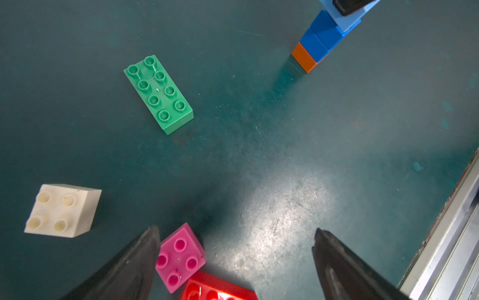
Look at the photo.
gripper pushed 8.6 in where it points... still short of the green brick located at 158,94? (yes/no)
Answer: No
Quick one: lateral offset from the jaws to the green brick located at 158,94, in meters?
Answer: 0.071 m left
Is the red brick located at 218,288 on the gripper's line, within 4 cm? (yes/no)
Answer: No
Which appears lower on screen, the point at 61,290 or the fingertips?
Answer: The point at 61,290
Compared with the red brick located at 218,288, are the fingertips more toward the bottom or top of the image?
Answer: Top
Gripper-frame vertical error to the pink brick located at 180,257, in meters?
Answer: 0.041 m down
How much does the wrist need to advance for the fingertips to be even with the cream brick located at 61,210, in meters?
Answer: 0.026 m
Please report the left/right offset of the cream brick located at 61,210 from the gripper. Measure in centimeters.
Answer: 12.7 cm left
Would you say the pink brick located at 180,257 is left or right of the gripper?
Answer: Left
